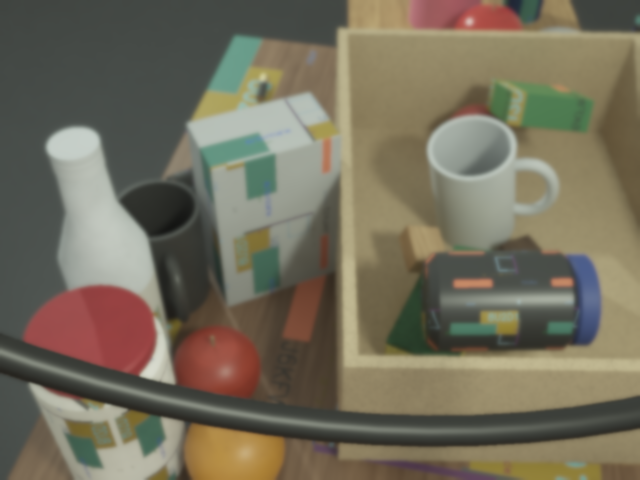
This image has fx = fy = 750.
Could you estimate how far the jar near column 509, row 301 is from the camera in millimetres? -> The z-distance from the camera to the jar near column 509, row 301 is 500 mm.
Could you estimate how far the battery near column 262, row 88 is from the camera in millimetres? -> The z-distance from the camera to the battery near column 262, row 88 is 864 mm.
Could you estimate how far point column 139, row 312 is from the camera in millimetres? -> The z-distance from the camera to point column 139, row 312 is 458 mm.
Could you estimate how far the mug near column 176, row 249 is from the camera in millimetres? -> The z-distance from the camera to the mug near column 176, row 249 is 588 mm.
Could you estimate how far point column 7, row 297 is from the camera in millimetres? -> The z-distance from the camera to point column 7, row 297 is 1481 mm.
Could you estimate how far point column 625, row 459 is from the camera in millimetres? -> The z-distance from the camera to point column 625, row 459 is 551 mm.
Would you say point column 537, row 420 lies more than 110 mm from where the camera is? -> yep
quick q: point column 554, row 269 under 400 mm from the cam? -> nope
